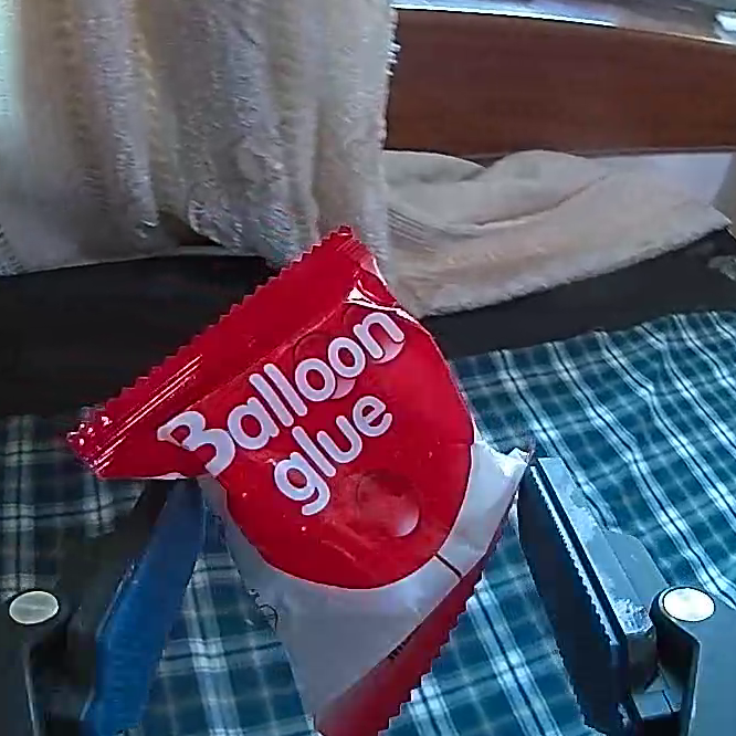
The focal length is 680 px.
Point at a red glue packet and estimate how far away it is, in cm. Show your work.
Pixel: (315, 413)
Edges: (239, 571), (454, 384)
Apparent size = √((454 − 239)² + (571 − 384)²) = 285 px
Actual size ≈ 4.9 cm
Distance from the camera = focal length × actual size / apparent size = 680 × 4.9 / 285 = 11.7 cm
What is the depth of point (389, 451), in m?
0.110
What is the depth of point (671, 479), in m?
0.330
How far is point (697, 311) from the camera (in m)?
0.462
